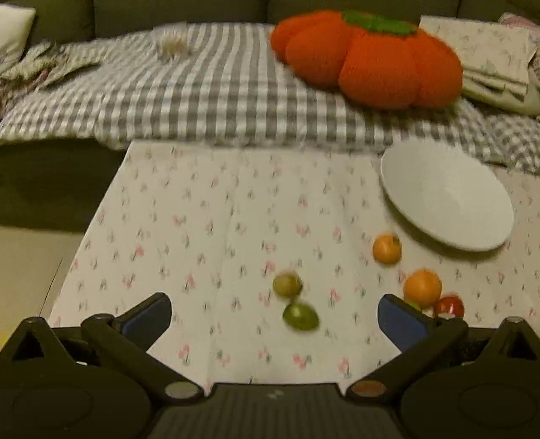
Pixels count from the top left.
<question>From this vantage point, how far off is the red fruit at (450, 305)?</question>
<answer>I'd estimate 282 millimetres.</answer>
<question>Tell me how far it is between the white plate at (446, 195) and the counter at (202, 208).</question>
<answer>roughly 349 millimetres</answer>
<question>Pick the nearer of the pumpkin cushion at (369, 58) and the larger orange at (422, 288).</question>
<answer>the larger orange</answer>
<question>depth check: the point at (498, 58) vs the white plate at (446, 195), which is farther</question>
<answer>The farther one is the point at (498, 58).</answer>
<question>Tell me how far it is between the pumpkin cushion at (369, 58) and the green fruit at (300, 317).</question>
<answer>Looks like 372 millimetres.</answer>
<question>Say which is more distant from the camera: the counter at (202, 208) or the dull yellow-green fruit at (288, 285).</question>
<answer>My answer is the counter.</answer>
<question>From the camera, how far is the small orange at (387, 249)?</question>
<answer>Maybe 336 millimetres.</answer>
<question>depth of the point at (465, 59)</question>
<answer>563 millimetres from the camera.</answer>
